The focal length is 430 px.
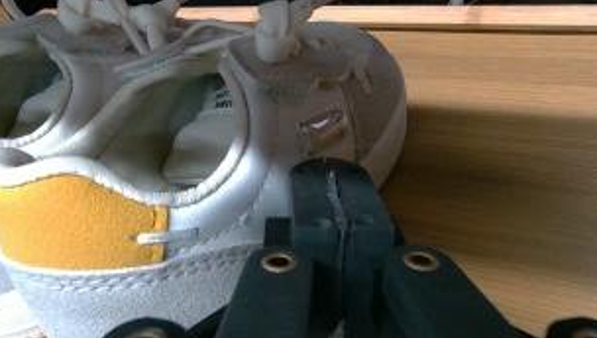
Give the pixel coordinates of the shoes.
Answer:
(165, 158)

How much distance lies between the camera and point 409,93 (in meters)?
0.191

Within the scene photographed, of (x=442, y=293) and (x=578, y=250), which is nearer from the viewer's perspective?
(x=442, y=293)

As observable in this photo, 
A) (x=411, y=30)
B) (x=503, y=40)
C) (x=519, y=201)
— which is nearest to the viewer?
(x=519, y=201)

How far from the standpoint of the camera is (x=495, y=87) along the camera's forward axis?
0.604 ft

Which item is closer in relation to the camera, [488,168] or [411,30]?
[488,168]

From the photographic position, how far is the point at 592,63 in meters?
0.185

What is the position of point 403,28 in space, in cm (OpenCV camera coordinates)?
(5.6, -7.6, 23.1)

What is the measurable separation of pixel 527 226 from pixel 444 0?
192.3cm

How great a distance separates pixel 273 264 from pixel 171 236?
34 millimetres

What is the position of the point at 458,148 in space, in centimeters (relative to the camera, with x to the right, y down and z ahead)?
(6.0, -0.8, 16.2)

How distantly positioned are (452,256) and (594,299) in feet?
0.119

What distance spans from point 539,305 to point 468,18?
157 millimetres

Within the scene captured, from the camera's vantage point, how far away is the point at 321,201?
86mm

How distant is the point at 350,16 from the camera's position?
0.246 metres

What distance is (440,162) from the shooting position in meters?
0.159

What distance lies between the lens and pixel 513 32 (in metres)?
0.212

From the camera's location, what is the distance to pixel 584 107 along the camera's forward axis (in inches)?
6.58
